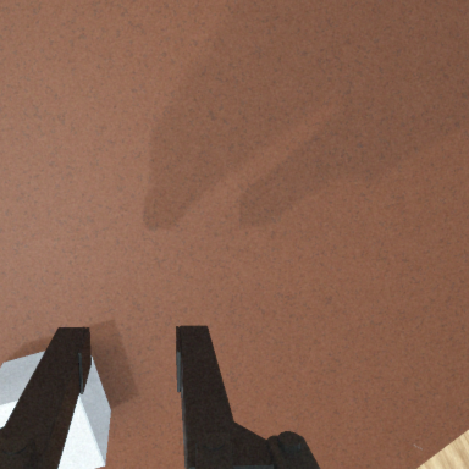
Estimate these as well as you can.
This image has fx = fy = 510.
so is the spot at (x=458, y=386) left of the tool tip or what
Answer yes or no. no
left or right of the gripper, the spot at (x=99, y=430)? left
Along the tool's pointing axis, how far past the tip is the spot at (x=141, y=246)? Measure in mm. roughly 73 mm
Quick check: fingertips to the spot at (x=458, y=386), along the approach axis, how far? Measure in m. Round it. roughly 0.08 m
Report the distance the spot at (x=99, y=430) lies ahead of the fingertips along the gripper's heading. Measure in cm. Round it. roughly 4 cm
